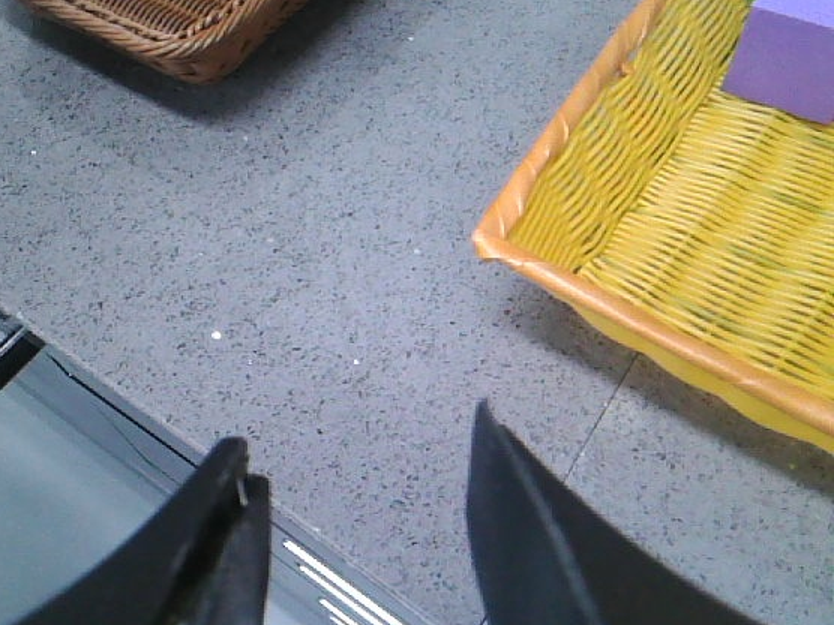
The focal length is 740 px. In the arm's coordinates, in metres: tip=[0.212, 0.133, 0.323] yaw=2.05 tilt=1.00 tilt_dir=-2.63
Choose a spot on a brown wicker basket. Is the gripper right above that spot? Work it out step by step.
Brown wicker basket: at (206, 45)
Going straight down, the gripper lands: below the picture
Offset right in the picture: about -0.087 m
Offset up in the picture: about 0.299 m
Picture right, in the arm's axes = (cos(yaw), sin(yaw)) = (cos(2.05), sin(2.05)) = (-0.461, 0.887)
Picture up, in the arm's axes = (-sin(yaw), cos(yaw)) = (-0.887, -0.461)
Move = offset right * picture right + offset up * picture up = -0.087 * (-0.461, 0.887) + 0.299 * (-0.887, -0.461) = (-0.225, -0.215) m
New position = tip + move = (0.212, 0.133) + (-0.225, -0.215) = (-0.013, -0.082) m
Length of the move = sqrt((-0.225)^2 + (-0.215)^2) = 0.311 m
Lined up (within 0.02 m)? 0.311 >= 0.02, so no
